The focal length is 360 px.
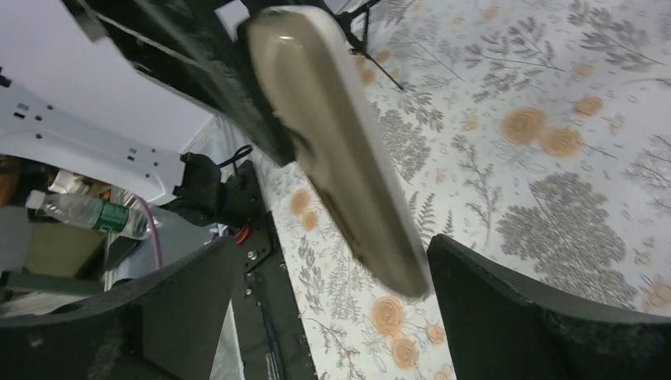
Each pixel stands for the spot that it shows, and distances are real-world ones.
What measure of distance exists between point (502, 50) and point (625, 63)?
0.380ft

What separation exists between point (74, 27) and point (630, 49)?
757 millimetres

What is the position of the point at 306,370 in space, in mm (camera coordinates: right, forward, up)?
(-35, 420, -215)

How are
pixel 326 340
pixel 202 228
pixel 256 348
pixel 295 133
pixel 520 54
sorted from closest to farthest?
pixel 295 133
pixel 520 54
pixel 326 340
pixel 256 348
pixel 202 228

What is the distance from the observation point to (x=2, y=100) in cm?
33.6

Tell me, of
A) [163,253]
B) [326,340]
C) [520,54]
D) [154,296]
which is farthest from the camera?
[163,253]

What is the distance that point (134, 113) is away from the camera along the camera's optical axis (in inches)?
28.74

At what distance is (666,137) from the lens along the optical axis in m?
0.280

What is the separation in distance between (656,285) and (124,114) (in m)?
0.843

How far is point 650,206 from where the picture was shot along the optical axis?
0.891 ft

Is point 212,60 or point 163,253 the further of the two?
point 163,253

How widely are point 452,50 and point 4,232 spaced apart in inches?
91.96

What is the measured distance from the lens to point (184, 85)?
0.133m

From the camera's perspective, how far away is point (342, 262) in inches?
17.33

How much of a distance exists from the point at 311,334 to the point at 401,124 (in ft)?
0.929

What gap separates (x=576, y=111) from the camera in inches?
12.88

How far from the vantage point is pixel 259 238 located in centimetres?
54.7

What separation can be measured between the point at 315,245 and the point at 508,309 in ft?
1.337

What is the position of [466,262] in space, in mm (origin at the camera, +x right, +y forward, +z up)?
(39, 106, -21)

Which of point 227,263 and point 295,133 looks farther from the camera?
point 227,263

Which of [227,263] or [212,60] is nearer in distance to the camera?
[212,60]

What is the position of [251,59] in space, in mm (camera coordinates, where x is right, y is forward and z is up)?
(-24, 101, 37)

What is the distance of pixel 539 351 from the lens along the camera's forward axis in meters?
0.067
